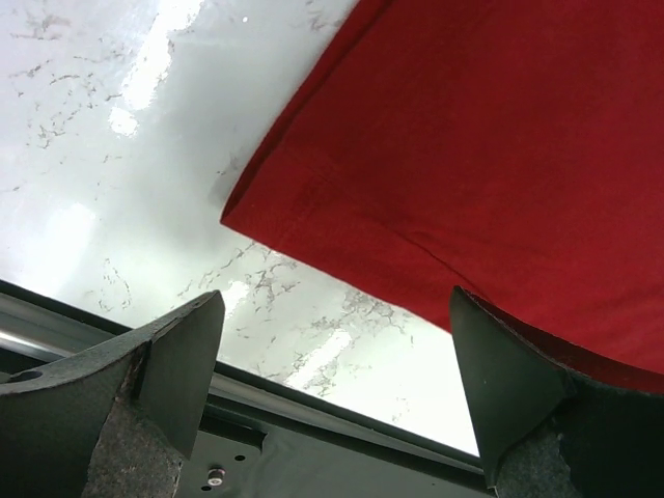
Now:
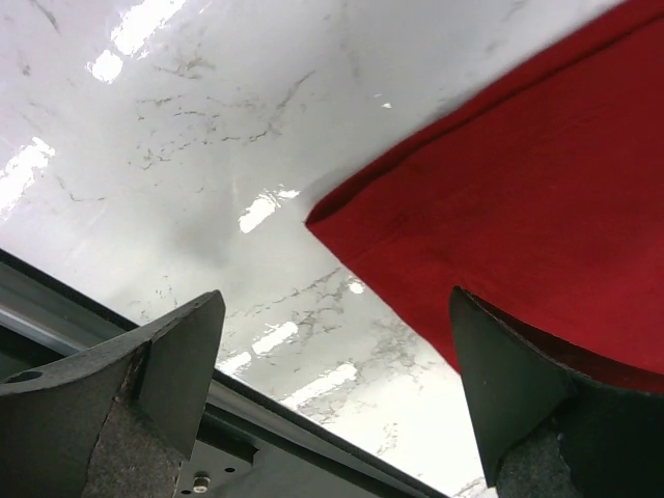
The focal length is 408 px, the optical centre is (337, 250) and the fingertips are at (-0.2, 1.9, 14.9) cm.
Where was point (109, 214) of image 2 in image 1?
[29, 202]
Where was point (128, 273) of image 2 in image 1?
[71, 261]
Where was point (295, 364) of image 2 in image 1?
[269, 334]
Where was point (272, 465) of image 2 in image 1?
[285, 448]
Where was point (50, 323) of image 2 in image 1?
[28, 333]
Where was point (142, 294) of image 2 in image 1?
[92, 281]
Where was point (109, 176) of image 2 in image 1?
[15, 164]
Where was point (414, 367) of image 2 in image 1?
[395, 316]
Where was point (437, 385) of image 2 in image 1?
[425, 334]
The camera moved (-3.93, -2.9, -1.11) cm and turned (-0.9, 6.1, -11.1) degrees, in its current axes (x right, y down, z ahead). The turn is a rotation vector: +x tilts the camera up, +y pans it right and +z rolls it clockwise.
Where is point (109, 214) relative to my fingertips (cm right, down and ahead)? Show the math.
Match in image 1: (29, 202)
Lens distortion: small
Corrected for the turn = (29, 202) rotated by (0.9, -6.1, 11.1) degrees = (-29, 122)
Shift in x = -29 - 109 = -138 px
Pixels from centre = -29 - 337 = -366 px
Depth = (focal length * move right - pixels from centre * move ahead) / shift = (408 * (-3.93) - (-366) * (-1.11)) / (-138) = (-1603.44 - 406.26) / (-138) = -2009.7 / (-138) = 14.6 cm
Right of the camera = (x - centre x) * depth / focal length = (109 - 337) * 14.6 / 408 = -8.2 cm
Down from the camera = (y - centre y) * depth / focal length = (214 - 250) * 14.6 / 408 = -1.3 cm
Offset = (right, down, depth) - fingertips = (-8.2, -1.3, 14.6) - (-0.2, 1.9, 14.9) = (-8.0, -3.2, -0.3) cm
Between the fingers? no
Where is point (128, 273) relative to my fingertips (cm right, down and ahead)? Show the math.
Match in image 1: (71, 261)
Lens distortion: small
Corrected for the turn = (71, 261) rotated by (0.9, -6.1, 11.1) degrees = (8, 195)
Shift in x = 8 - 128 = -120 px
Pixels from centre = 8 - 337 = -329 px
Depth = (focal length * move right - pixels from centre * move ahead) / shift = (408 * (-3.93) - (-329) * (-1.11)) / (-120) = (-1603.44 - 365.19) / (-120) = -1968.63 / (-120) = 16.4 cm
Right of the camera: about -8.6 cm
Down from the camera: about 0.9 cm
Offset = (right, down, depth) - fingertips = (-8.6, 0.9, 16.4) - (-0.2, 1.9, 14.9) = (-8.4, -1.0, 1.5) cm
Between the fingers? no
